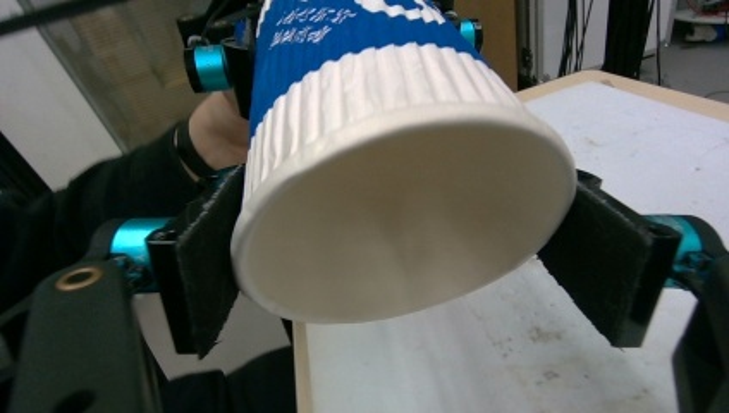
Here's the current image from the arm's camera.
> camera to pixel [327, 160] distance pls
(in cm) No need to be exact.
6cm.
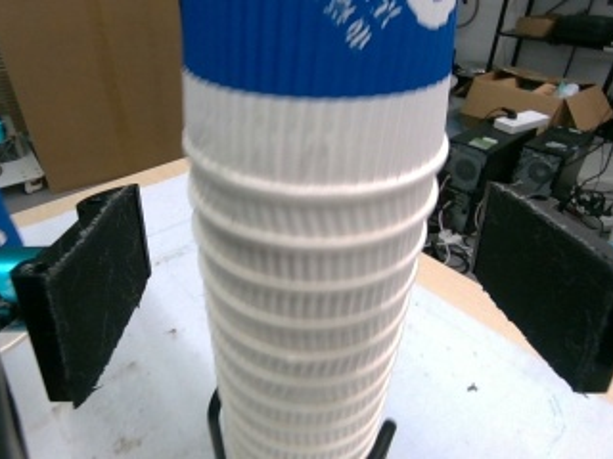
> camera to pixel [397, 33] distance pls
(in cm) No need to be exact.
9cm.
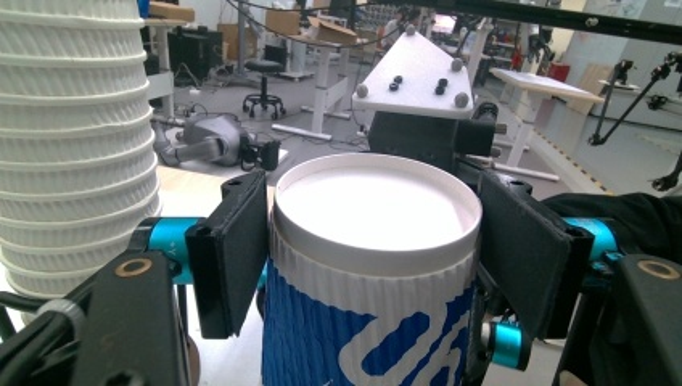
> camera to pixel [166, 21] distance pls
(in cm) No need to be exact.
219cm.
